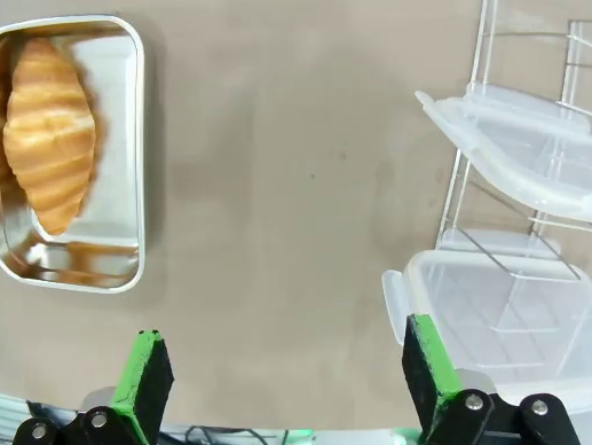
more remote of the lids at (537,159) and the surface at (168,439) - the surface at (168,439)
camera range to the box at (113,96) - 0.273 metres
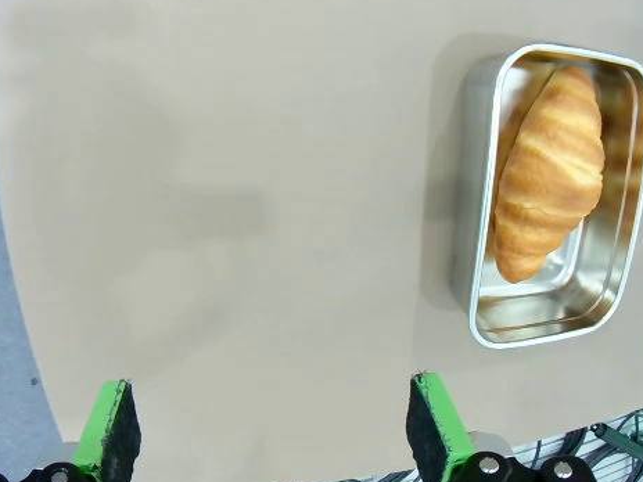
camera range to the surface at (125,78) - 0.259 metres
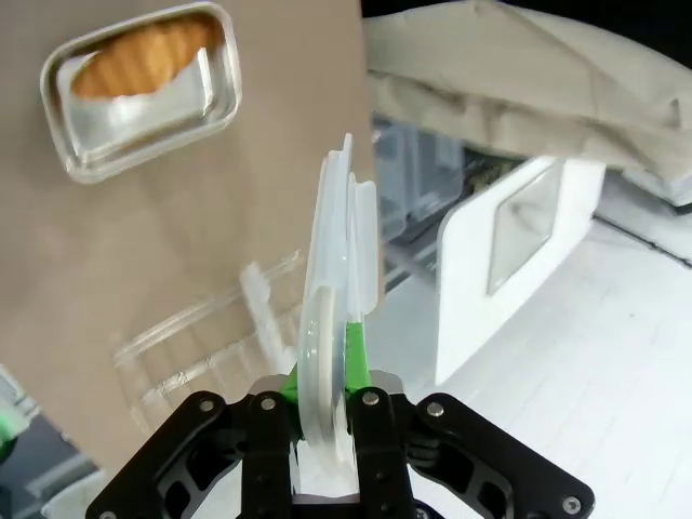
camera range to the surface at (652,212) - 2.399 metres
